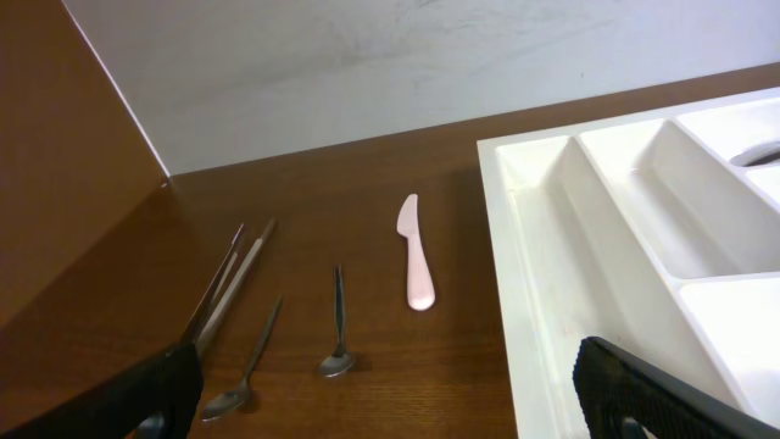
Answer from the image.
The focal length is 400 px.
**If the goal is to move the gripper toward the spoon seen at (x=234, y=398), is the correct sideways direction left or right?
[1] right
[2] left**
2

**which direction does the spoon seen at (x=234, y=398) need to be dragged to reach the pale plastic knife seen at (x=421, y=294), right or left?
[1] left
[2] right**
2

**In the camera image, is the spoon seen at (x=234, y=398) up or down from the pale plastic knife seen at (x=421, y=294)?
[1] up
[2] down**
2

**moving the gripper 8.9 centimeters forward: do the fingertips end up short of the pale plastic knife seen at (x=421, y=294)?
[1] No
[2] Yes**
2

